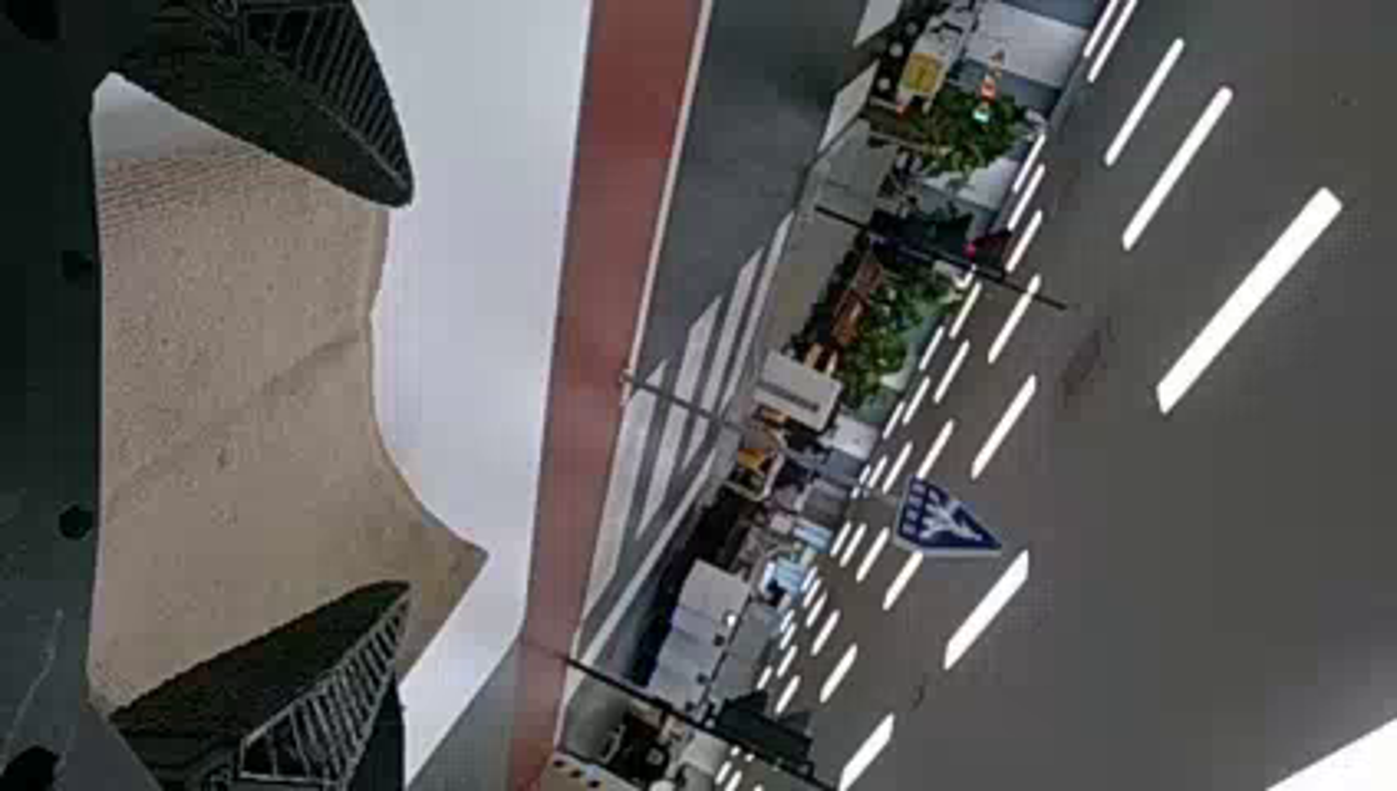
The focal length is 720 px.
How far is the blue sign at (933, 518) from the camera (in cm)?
337.5
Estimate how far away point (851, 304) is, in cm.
1244.9
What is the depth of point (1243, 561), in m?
2.803
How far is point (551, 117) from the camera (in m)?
0.461
